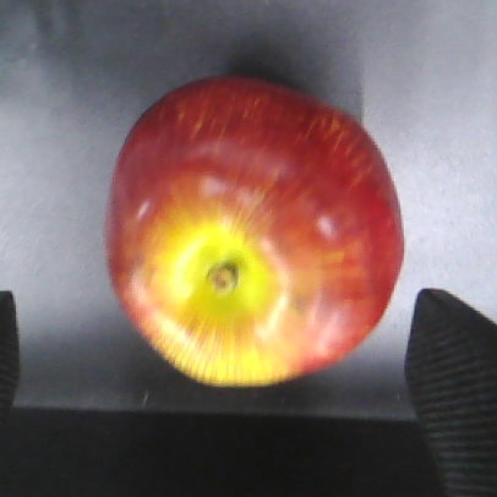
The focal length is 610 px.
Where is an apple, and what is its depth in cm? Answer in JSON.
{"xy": [255, 234], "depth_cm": 12.8}
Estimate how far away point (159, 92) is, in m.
0.204
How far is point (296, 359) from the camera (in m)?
0.139
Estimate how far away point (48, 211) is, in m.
0.224
